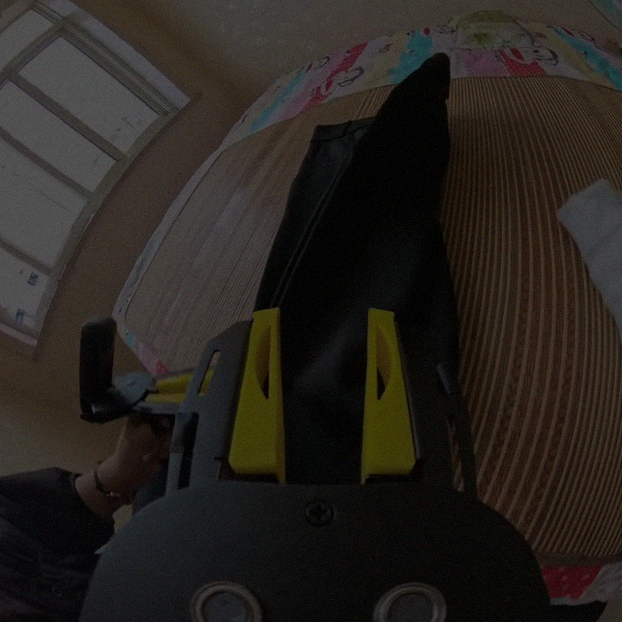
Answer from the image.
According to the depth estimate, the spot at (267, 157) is 613 millimeters from the camera.
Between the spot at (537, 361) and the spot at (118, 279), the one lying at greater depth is the spot at (118, 279).
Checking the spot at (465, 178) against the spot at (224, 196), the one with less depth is the spot at (465, 178).
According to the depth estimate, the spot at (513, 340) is 173 millimeters from the camera.
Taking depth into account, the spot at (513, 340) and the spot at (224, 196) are 725 millimeters apart.
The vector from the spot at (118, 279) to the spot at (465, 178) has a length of 1570 millimeters.
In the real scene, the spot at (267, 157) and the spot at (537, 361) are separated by 720 millimeters, point to point.
